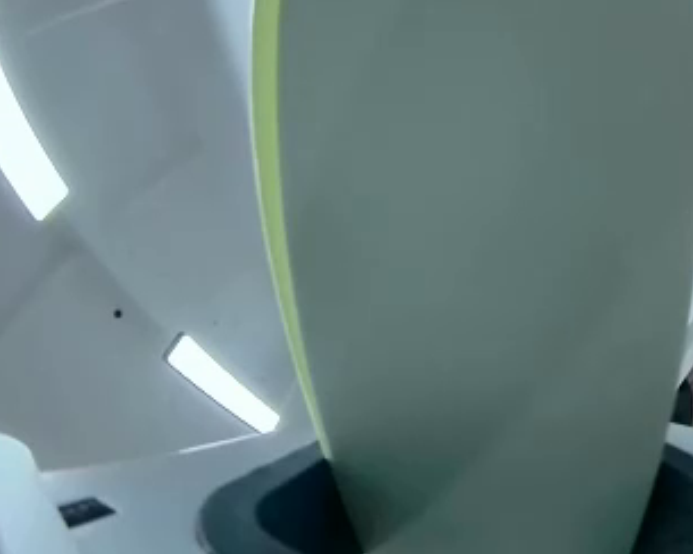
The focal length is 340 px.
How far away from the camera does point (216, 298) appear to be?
2678 millimetres

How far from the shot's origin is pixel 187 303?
8.481 ft

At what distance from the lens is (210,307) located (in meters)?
2.66

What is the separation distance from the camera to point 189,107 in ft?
7.43

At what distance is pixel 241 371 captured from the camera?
2.83 m
